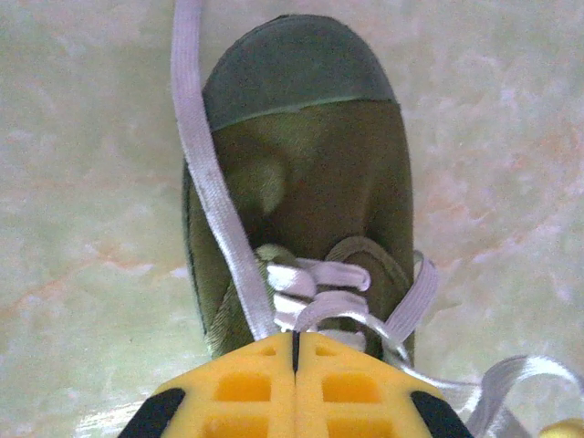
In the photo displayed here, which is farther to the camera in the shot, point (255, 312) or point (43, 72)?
point (43, 72)

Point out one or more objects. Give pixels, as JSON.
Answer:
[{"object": "laces", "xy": [219, 210]}]

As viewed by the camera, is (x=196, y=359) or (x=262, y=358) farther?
(x=196, y=359)

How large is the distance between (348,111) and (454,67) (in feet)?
0.347

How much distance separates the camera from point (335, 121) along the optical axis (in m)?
0.145

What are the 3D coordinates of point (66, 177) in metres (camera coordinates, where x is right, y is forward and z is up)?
(-0.101, 0.159, 0.018)

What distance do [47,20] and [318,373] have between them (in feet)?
0.590

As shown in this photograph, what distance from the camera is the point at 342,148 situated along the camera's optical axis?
0.472ft

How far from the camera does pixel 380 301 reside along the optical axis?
139 millimetres

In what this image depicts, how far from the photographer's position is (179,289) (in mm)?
175

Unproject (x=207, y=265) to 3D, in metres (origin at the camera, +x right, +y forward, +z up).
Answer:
(-0.034, 0.144, -0.019)

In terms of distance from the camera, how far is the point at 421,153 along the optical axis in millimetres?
207

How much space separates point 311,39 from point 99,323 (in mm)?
158

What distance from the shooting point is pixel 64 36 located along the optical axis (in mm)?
155

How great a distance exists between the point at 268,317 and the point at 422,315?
0.064 metres

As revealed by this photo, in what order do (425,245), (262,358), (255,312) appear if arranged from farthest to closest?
(425,245)
(255,312)
(262,358)

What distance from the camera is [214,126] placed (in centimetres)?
14.1

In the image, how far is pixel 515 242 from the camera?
0.231 meters
